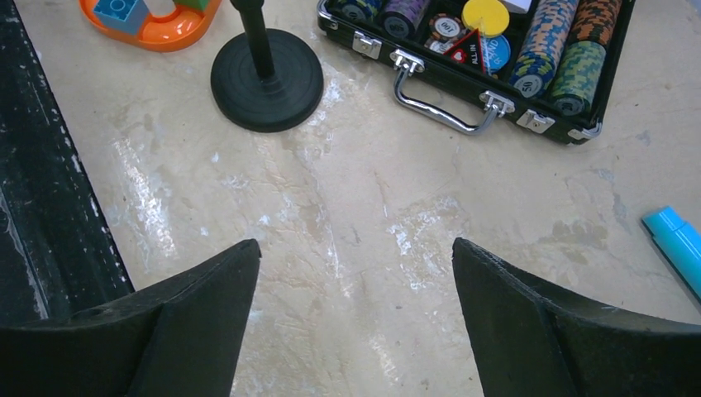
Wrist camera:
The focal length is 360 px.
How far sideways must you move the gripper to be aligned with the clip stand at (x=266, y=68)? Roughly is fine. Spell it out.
left by eighty-one millimetres

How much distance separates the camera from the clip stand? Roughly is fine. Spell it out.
three hundred twenty-nine millimetres

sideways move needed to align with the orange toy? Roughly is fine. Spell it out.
left by one hundred eighty-five millimetres

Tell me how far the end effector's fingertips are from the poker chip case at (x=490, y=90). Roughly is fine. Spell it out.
two hundred sixty-seven millimetres

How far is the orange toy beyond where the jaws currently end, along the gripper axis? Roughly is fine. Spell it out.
two hundred eighty millimetres

